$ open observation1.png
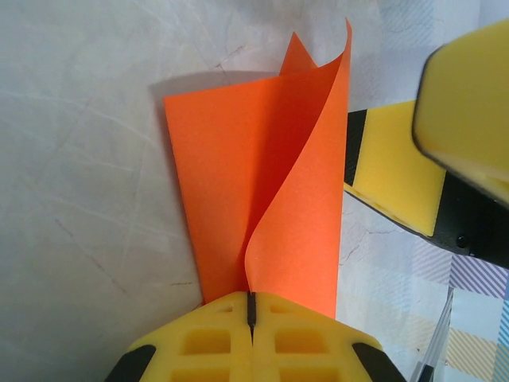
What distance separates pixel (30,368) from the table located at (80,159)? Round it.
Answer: 4 centimeters
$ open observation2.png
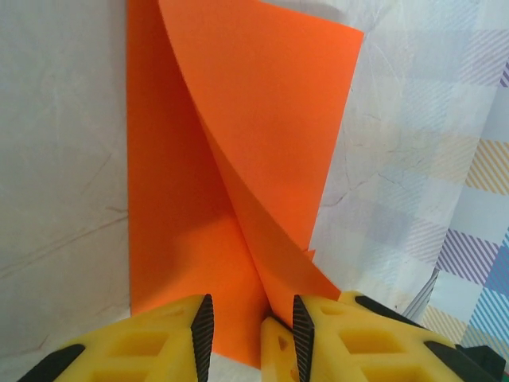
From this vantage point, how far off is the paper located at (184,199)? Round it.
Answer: 10 centimeters
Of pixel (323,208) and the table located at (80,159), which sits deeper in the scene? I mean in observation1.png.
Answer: pixel (323,208)
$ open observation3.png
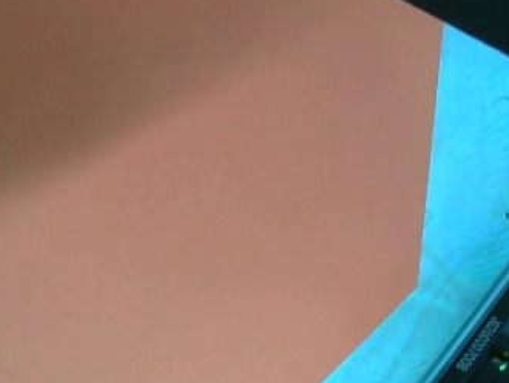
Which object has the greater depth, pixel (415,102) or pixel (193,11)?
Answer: pixel (415,102)
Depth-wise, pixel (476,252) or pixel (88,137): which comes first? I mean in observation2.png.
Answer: pixel (88,137)
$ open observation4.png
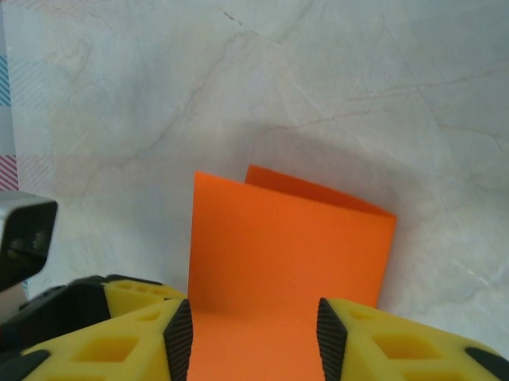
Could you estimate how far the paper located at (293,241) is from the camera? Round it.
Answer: 15 centimeters
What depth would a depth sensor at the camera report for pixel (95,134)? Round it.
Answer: 32 centimeters
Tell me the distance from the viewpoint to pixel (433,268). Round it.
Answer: 13 centimeters
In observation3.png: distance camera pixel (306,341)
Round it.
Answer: 19 centimeters
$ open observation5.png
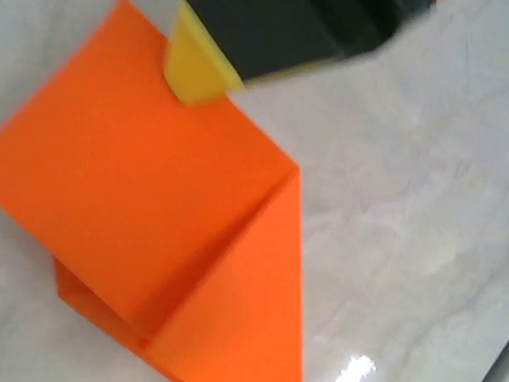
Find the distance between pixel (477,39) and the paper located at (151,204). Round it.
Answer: 32 centimeters
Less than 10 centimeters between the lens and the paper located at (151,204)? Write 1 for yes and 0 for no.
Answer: 0
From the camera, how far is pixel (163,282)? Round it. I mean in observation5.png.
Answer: 18 centimeters
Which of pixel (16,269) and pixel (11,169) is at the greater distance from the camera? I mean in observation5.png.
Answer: pixel (16,269)
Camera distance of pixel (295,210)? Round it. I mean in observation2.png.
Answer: 14 centimeters
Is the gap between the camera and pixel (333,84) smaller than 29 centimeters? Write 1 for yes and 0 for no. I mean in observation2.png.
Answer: 1
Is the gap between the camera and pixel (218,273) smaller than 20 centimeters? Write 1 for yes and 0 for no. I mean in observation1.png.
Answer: 1
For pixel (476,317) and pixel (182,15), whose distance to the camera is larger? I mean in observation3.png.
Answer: pixel (476,317)
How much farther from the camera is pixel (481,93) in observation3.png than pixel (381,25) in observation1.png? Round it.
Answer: 8 centimeters
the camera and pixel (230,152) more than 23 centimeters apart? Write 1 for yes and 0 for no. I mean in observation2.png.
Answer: 0
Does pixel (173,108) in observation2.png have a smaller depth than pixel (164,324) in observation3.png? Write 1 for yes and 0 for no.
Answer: 1
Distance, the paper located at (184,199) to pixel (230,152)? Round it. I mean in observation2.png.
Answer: 2 centimeters
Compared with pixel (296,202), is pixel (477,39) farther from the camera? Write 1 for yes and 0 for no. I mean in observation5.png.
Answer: 1
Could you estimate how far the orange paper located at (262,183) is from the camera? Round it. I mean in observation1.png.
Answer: 9 centimeters
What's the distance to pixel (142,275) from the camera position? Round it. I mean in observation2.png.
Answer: 9 centimeters
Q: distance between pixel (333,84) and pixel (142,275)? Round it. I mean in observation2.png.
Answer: 11 centimeters
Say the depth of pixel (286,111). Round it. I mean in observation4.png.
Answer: 17 centimeters
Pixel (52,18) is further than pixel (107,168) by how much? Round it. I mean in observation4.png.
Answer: 6 centimeters
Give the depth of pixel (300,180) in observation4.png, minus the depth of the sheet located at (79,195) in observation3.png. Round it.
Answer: 6 centimeters
